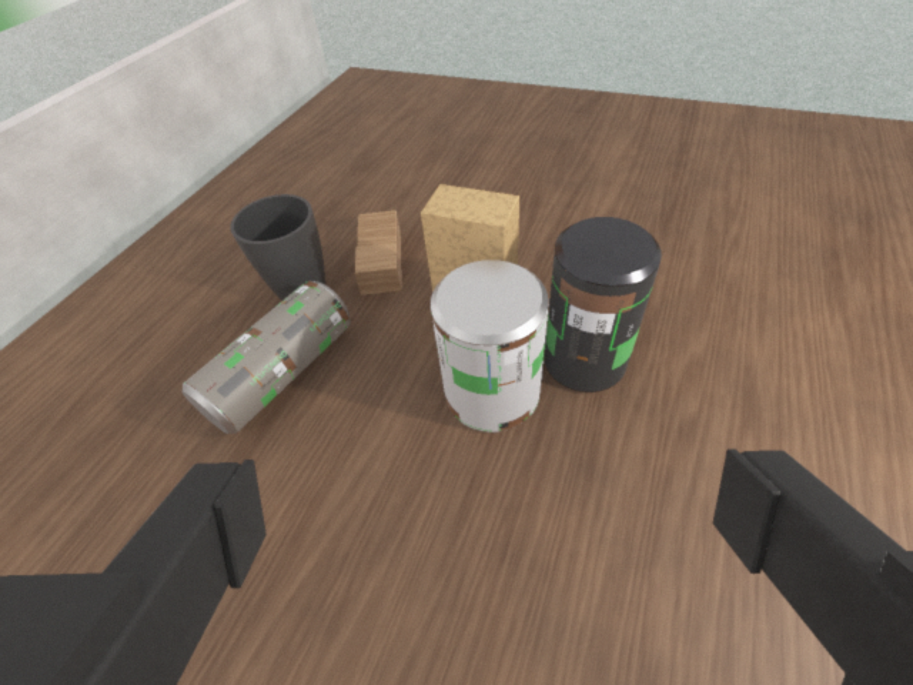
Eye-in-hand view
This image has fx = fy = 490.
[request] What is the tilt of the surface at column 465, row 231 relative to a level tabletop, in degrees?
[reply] 90
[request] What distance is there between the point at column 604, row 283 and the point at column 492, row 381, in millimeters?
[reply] 91
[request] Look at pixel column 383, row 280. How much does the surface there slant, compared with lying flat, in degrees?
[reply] 90
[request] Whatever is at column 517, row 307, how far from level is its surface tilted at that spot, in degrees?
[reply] 0
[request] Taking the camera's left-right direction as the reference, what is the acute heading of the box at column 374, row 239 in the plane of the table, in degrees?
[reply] 85
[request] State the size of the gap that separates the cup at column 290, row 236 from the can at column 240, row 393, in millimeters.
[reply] 10
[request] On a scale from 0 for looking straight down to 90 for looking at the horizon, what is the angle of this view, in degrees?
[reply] 40
